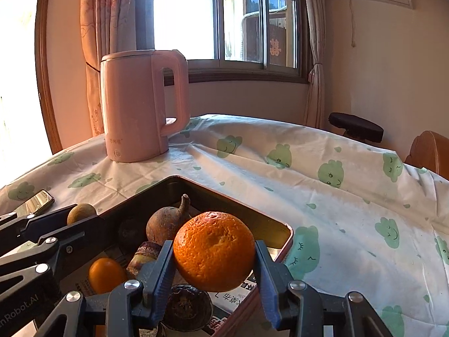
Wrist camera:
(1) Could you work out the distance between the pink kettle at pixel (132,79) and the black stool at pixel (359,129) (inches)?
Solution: Approx. 73.9 inches
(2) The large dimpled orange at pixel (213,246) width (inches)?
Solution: Approx. 1.7 inches
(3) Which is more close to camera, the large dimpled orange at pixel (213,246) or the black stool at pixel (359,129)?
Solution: The large dimpled orange
